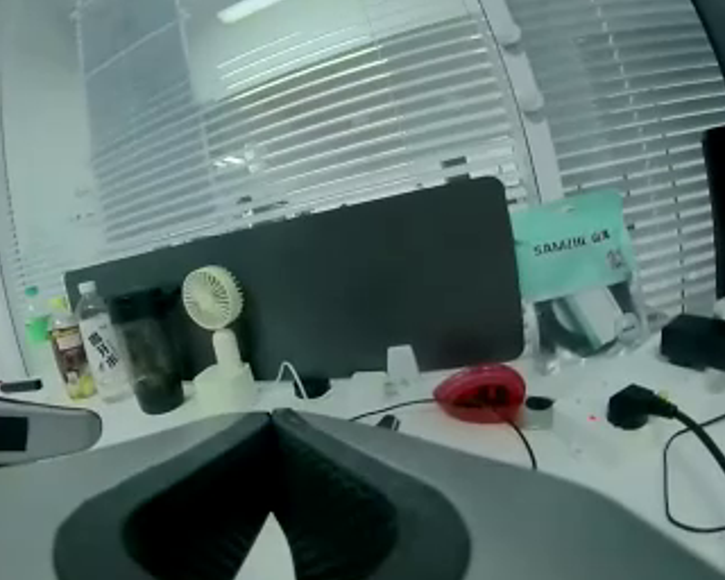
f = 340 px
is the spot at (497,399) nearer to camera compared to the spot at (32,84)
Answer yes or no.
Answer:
yes
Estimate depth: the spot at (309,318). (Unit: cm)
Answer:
That's 47.3 cm.
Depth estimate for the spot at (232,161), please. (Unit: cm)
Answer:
It's 52.0 cm away.
